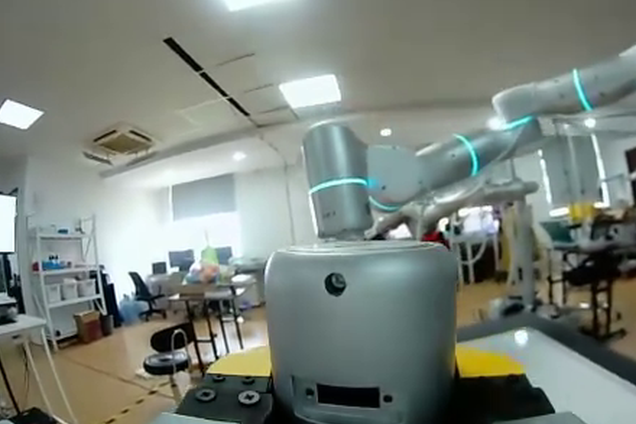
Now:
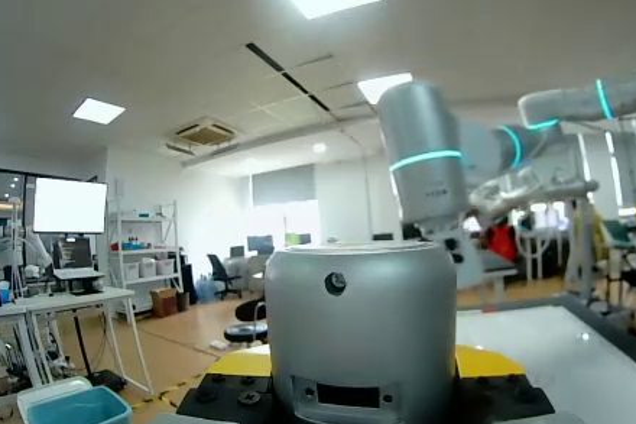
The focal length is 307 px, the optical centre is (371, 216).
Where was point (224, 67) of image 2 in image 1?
[142, 65]
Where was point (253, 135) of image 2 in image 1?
[171, 143]
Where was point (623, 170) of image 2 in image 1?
[556, 171]
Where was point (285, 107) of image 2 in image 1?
[203, 112]
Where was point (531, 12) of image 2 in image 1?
[468, 11]
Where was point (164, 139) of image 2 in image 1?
[81, 147]
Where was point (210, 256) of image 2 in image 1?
[132, 274]
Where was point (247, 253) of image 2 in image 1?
[169, 270]
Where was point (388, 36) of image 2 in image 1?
[314, 34]
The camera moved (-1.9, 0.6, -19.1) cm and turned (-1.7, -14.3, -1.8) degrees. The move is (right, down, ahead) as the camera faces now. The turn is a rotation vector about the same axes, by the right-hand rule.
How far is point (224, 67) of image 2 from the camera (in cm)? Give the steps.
Match in image 1: (142, 65)
Lens distortion: too large to triangulate
Depth ≈ 241.2 cm
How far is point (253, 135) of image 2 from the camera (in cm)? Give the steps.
Match in image 1: (171, 143)
Lens distortion: too large to triangulate
Depth ≈ 441.4 cm
